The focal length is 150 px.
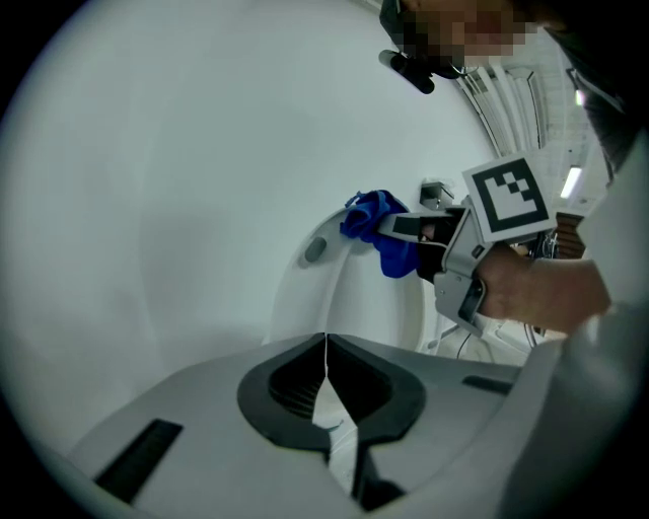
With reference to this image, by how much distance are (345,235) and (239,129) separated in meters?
0.43

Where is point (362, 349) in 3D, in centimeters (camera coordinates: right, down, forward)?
(2.2, 5.5, 8.3)

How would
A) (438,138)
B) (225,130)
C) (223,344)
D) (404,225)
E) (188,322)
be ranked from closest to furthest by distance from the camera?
(404,225), (225,130), (188,322), (223,344), (438,138)

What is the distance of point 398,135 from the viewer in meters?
0.52

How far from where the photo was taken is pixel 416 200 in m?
0.62

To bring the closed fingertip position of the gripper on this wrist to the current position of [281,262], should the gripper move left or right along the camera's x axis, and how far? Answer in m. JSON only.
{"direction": "left", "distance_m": 0.141}

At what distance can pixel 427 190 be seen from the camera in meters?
0.61

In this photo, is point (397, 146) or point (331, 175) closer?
point (331, 175)

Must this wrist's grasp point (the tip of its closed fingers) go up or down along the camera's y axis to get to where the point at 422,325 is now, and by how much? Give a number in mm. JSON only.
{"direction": "down", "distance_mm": 97}

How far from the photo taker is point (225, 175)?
33.7 cm

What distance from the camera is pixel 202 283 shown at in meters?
0.37

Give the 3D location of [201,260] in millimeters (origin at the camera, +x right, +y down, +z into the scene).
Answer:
(-347, 4, 360)

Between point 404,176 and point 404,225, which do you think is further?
point 404,176

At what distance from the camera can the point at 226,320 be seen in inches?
16.62

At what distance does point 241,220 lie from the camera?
38.5 centimetres

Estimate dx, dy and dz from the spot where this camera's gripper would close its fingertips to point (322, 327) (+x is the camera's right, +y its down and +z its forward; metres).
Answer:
(-0.012, 0.049, 0.105)

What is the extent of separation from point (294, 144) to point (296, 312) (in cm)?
45.5

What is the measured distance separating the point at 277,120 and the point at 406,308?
59.8cm

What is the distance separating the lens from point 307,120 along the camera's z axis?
0.38 m

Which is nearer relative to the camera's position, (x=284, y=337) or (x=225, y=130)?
(x=284, y=337)

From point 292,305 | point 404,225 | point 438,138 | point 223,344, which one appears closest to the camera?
point 404,225

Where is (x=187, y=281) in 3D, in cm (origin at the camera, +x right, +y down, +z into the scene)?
(-40.0, 6.5, 35.3)

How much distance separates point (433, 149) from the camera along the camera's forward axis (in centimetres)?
61.3

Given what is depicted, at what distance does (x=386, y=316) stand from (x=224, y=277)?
43.4 cm

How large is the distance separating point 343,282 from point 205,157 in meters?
0.47

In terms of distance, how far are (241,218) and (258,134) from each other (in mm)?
246

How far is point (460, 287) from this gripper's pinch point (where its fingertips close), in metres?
0.12
